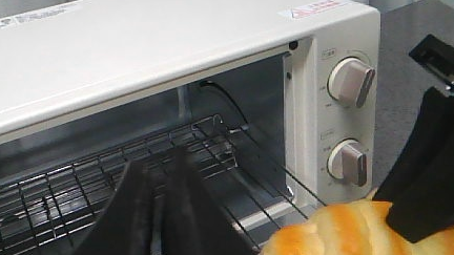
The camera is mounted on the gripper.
gripper-frame offset to the bread at <379, 251>?
(a) right 10.9 cm, up 10.9 cm, forward 10.6 cm
(b) right 10.9 cm, down 10.9 cm, forward 10.6 cm
(c) left 10.9 cm, down 10.9 cm, forward 10.6 cm
(d) left 10.9 cm, up 10.9 cm, forward 10.6 cm

(b) right 10.9 cm, down 10.9 cm, forward 10.6 cm

Must the jaws be moved left so they line up with the cream oven at <85, 41>?
(a) No
(b) Yes

(b) Yes

Need depth of the cream oven at <85, 41> from the camera.
(a) 21.3 cm
(b) 39.3 cm

(b) 39.3 cm

